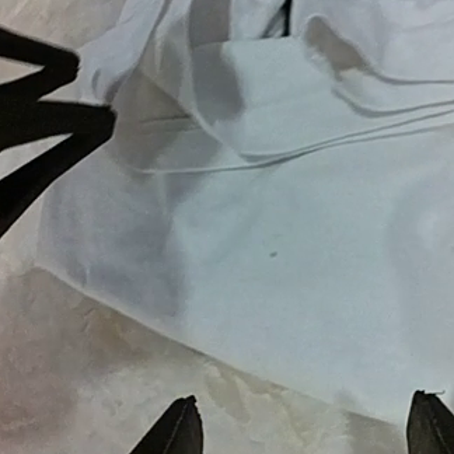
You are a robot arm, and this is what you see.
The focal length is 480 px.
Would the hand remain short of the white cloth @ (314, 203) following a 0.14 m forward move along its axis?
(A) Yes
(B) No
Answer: (B)
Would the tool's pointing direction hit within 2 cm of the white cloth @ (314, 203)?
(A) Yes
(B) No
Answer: (A)
